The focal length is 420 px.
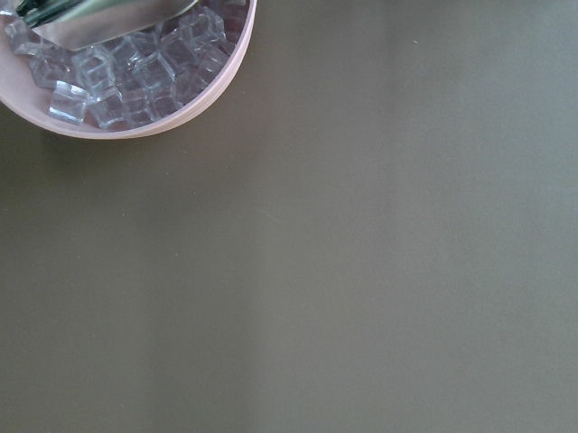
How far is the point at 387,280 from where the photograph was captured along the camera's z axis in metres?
0.346

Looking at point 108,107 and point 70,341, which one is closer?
point 108,107

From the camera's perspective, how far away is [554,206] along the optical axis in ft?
1.113

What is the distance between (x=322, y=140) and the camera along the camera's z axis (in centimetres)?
34.9

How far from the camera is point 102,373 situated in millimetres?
359

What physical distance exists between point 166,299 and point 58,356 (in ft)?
0.355

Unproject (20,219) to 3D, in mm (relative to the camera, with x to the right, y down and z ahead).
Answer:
(-235, 4, 363)

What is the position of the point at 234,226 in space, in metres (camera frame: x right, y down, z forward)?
(-0.047, 0.010, 0.353)

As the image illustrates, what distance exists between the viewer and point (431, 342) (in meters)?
0.344

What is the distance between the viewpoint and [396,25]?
1.136 ft

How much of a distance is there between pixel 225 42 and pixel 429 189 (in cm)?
19.6

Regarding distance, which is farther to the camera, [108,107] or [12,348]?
[12,348]

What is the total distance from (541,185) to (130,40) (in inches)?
13.20

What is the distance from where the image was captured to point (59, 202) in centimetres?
36.1

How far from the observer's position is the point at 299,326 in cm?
35.0

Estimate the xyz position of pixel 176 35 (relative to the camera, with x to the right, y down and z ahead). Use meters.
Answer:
(-0.079, -0.125, 0.291)

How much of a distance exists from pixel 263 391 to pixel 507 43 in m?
0.353

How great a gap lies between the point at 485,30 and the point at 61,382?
46.6 cm

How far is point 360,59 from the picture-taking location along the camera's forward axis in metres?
0.348

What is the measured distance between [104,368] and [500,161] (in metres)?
0.376

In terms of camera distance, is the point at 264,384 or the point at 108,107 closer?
the point at 108,107
